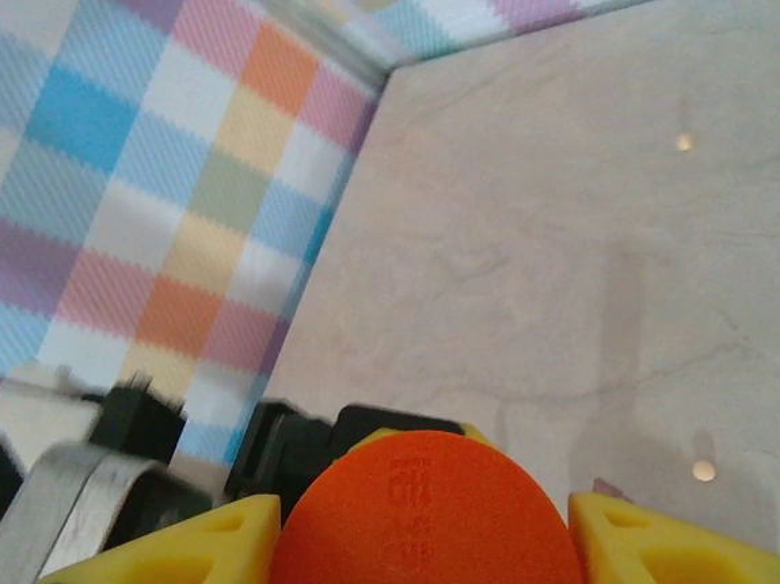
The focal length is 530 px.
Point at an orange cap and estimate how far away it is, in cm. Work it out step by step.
Pixel: (425, 541)
Opposite edges: (278, 540), (570, 540)
Size in the image = 570 − 278 = 292 px
Actual size ≈ 4.1 cm
Distance = focal length × actual size / size in the image = 530 × 4.1 / 292 = 7.4 cm
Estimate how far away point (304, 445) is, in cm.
16.6
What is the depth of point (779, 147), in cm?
32.9
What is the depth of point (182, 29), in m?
0.617
